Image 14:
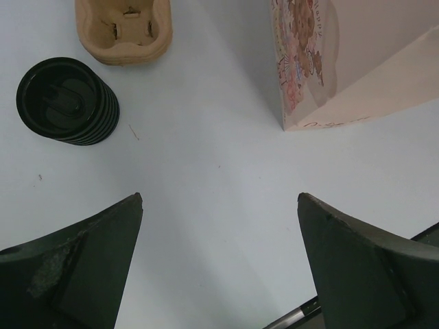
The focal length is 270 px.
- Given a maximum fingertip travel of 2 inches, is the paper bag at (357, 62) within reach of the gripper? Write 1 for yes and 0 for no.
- 0
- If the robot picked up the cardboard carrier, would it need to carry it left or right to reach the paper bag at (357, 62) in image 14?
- right
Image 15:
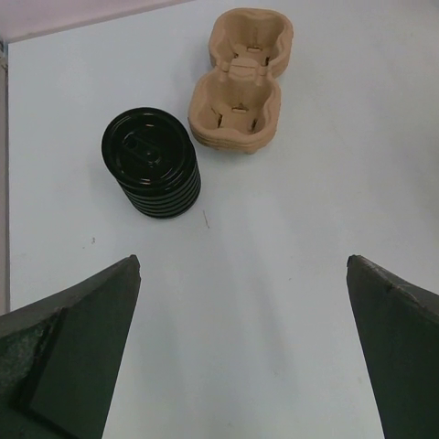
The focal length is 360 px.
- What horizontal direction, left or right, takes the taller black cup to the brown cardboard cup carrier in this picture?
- right
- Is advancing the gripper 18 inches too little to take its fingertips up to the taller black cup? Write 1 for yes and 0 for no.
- 0
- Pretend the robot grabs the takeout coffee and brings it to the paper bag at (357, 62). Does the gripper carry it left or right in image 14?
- right
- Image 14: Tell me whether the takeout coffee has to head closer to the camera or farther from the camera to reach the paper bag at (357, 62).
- closer
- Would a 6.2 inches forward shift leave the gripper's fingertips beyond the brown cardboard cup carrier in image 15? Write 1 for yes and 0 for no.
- 0
